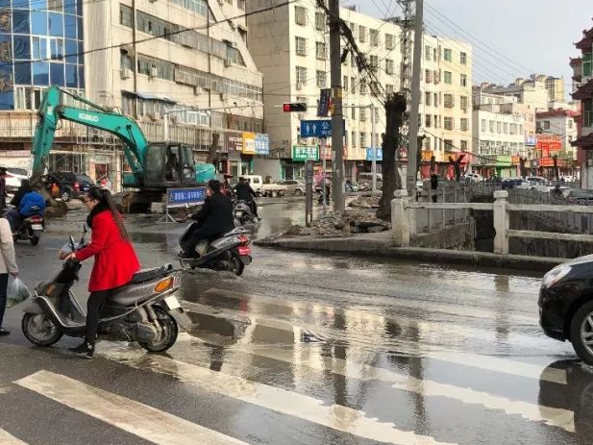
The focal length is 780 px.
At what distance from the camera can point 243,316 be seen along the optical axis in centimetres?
969

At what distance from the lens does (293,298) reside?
11.1 metres

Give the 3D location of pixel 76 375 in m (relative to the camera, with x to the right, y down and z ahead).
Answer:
(-1.88, 1.31, 6.89)

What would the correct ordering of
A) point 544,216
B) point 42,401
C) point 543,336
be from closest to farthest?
point 42,401, point 543,336, point 544,216

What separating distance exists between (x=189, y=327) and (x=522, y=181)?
206 ft

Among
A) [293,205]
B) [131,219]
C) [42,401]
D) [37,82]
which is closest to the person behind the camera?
[42,401]

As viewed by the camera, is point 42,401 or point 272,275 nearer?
point 42,401

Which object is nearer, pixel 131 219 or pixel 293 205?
pixel 131 219

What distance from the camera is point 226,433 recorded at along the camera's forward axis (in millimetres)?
5188

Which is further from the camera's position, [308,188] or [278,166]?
[278,166]

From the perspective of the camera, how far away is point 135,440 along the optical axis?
5095 mm

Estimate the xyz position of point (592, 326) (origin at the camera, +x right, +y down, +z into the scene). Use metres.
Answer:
(2.55, 0.90, 6.60)

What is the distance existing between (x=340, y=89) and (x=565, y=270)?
14901 millimetres

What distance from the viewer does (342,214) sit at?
67.7 ft

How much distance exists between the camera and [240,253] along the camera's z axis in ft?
43.9

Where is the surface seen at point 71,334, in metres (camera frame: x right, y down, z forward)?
(-2.17, 1.09, 7.78)

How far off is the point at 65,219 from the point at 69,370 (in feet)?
69.3

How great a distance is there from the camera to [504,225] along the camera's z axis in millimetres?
14936

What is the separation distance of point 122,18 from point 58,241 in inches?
1379

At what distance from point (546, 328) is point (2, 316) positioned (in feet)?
18.8

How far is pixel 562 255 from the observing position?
17.9 m

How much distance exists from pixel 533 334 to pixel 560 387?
2.17 m

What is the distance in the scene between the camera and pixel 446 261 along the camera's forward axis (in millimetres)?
15600
